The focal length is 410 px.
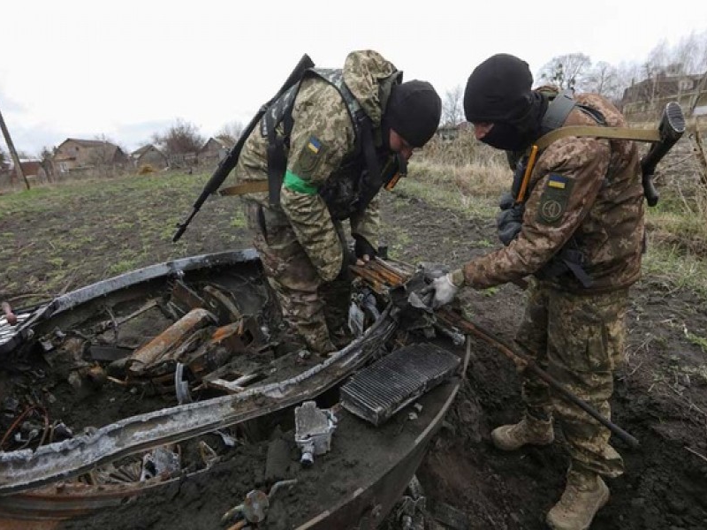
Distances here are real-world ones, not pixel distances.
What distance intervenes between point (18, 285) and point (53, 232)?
393 centimetres

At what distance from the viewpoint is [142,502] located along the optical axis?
1.47 meters

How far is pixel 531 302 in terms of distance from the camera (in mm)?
2704

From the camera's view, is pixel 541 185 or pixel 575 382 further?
pixel 575 382

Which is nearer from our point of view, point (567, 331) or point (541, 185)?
point (541, 185)

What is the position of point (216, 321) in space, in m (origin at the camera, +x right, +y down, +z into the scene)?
(-1.02, 0.42, 3.05)

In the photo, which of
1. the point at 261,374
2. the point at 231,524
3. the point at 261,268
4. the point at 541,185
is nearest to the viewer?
the point at 231,524

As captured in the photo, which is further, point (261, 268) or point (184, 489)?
point (261, 268)

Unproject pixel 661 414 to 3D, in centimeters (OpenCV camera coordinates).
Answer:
(200, 97, 273)

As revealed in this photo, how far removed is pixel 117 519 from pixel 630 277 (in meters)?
2.52

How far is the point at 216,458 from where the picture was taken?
1.84m

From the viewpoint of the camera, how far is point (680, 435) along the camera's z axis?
258 centimetres

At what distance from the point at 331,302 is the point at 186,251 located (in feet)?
14.8

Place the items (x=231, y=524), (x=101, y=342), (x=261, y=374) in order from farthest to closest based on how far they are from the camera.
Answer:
(x=101, y=342), (x=261, y=374), (x=231, y=524)

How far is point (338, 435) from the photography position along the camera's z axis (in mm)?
1692

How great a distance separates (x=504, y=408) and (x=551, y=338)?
1112 mm

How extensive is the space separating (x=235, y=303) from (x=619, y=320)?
264cm

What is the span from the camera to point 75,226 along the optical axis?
9.76 m

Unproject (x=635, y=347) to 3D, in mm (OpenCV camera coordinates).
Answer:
(2182, 638, 3252)

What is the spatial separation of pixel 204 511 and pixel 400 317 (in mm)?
1368

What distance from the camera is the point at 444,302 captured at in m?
2.20

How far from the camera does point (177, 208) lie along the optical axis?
11309 millimetres

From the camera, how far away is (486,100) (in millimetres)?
1965
